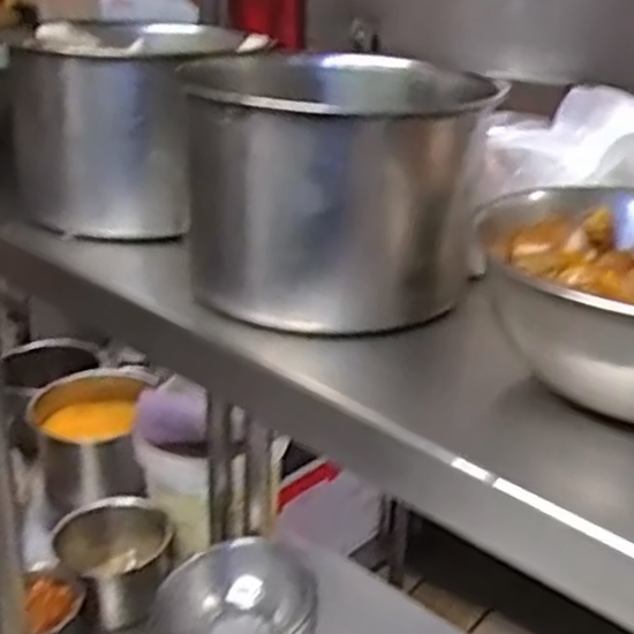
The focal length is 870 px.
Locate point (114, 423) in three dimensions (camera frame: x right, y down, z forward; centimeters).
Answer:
(-31.1, 16.4, 136.3)

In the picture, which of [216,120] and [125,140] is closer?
[216,120]

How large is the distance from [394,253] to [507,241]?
0.060 metres

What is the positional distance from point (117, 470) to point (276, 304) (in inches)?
34.00

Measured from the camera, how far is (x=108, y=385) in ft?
4.460

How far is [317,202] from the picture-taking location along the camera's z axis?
42.5cm

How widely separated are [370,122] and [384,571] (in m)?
1.901

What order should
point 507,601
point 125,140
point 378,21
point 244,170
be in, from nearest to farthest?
point 244,170 < point 125,140 < point 507,601 < point 378,21

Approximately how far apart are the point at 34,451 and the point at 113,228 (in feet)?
2.609

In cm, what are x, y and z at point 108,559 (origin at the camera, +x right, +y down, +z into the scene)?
(-26.3, 30.7, 112.6)

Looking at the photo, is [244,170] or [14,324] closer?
[244,170]

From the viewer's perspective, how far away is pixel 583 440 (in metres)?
0.381

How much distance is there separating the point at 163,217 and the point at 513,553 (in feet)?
1.106

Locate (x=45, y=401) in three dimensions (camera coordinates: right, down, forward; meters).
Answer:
(-0.397, 0.124, 1.300)

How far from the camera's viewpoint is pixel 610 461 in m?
0.372

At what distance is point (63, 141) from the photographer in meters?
0.556

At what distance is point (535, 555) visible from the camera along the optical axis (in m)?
0.334

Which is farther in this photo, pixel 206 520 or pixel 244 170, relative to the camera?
pixel 206 520

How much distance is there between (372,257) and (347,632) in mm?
925

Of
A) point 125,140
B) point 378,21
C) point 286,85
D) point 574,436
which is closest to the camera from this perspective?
point 574,436

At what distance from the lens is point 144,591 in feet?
3.463

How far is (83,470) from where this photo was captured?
4.208 ft

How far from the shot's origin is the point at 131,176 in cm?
56.6
